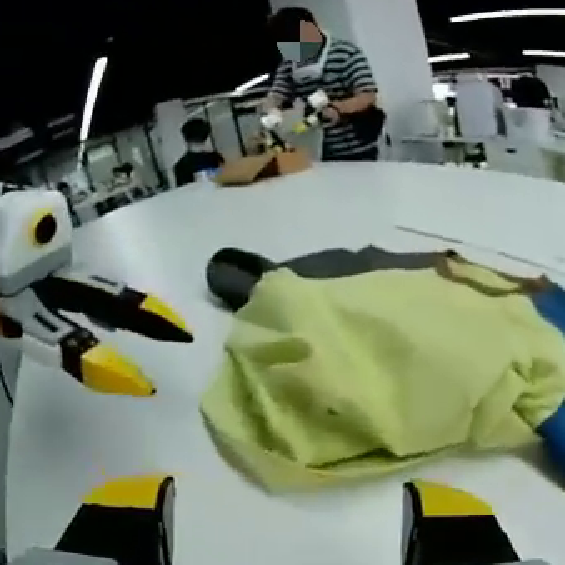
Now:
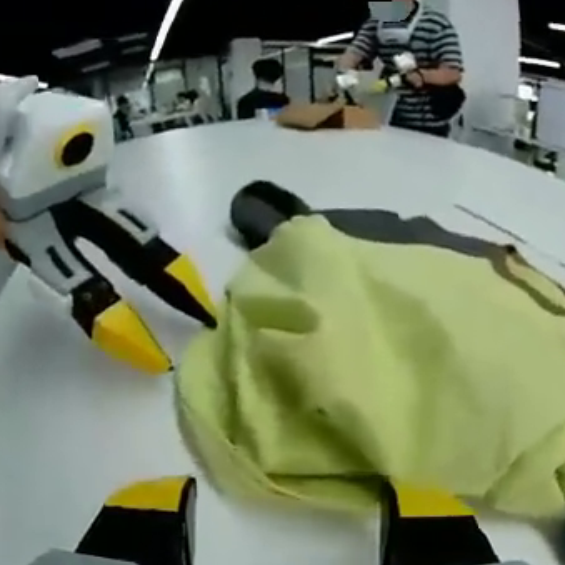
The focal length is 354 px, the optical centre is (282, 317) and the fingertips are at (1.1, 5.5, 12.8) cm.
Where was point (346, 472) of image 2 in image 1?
[360, 452]
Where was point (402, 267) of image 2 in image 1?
[363, 292]
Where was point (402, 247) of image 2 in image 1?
[359, 276]
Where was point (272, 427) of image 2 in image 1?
[299, 434]
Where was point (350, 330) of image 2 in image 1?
[334, 352]
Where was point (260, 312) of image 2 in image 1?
[263, 355]
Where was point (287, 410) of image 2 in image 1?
[306, 419]
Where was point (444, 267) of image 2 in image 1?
[397, 284]
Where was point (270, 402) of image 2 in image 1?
[293, 417]
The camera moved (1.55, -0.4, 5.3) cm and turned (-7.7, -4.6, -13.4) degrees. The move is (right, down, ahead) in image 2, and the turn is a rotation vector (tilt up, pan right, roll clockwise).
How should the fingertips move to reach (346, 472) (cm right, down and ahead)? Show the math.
Same point in image 1: (360, 452)
Lens distortion: noticeable, but triangulation still works here
Corrected for the turn = (360, 452) rotated by (7.7, 4.6, 13.4) degrees = (359, 419)
Parallax in y = 419 - 472 = -53 px
Pixels from centre = 419 - 317 = 102 px
Depth = (focal length * move down - pixels from centre * move ahead) / parallax = (354 * (-0.4) - 102 * 5.3) / (-53) = (-141.6 - 540.6) / (-53) = -682.2 / (-53) = 12.9 cm
Right of the camera ~ 2.6 cm
Down from the camera ~ 6.1 cm
From the fingertips = (right, down, depth) - fingertips = (2.6, 6.1, 12.9) - (1.1, 5.5, 12.8) = (1.5, 0.6, 0.1) cm
Between the fingers? yes
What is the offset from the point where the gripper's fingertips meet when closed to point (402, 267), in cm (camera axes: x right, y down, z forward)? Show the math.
Same point in image 1: (363, 292)
Lens distortion: small
Corrected for the turn = (363, 292) rotated by (7.7, 4.6, 13.4) degrees = (404, 267)
Parallax in x = 404 - 402 = 2 px, too small to triangulate
Depth by eye ~ 25.8 cm
Right of the camera ~ 9.2 cm
Down from the camera ~ -3.8 cm
From the fingertips = (right, down, depth) - fingertips = (9.2, -3.8, 25.8) - (1.1, 5.5, 12.8) = (8.1, -9.3, 13.0) cm
Between the fingers? no
